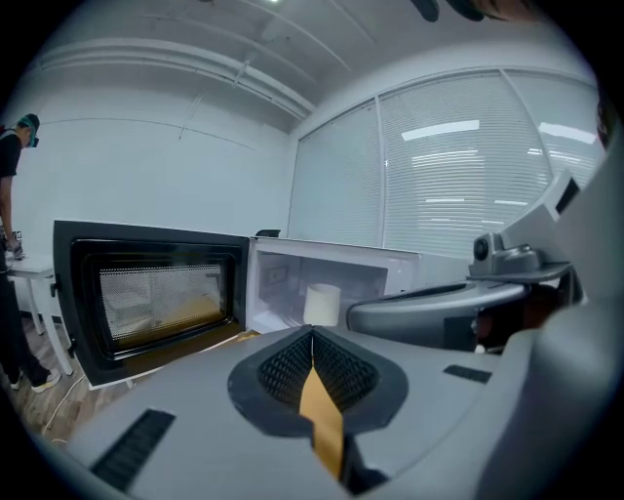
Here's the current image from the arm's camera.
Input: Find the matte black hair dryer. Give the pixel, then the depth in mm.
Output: I'd need a view that shows the matte black hair dryer, and this one doesn't.
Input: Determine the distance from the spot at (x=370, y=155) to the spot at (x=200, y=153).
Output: Straight line: 1827 millimetres.
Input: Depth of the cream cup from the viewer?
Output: The cream cup sits about 321 millimetres away.
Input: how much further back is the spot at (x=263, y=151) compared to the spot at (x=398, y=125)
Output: The spot at (x=263, y=151) is 965 millimetres farther back.
